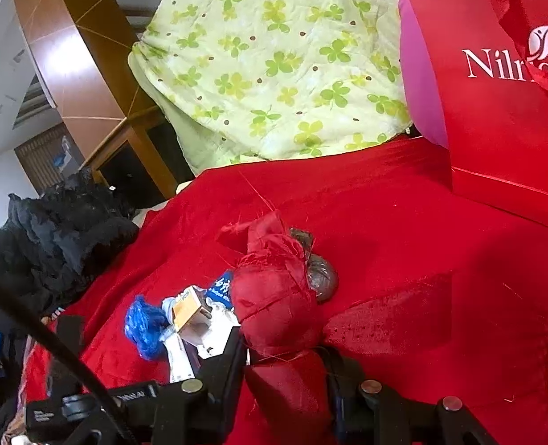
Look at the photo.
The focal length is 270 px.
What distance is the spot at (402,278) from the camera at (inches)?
10.0
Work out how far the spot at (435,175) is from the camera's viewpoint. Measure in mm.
387
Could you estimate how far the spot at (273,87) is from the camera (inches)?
35.0
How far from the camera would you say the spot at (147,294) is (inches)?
21.0
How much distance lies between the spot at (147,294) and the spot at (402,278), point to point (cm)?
50.2
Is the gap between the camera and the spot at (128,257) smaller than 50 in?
Yep.
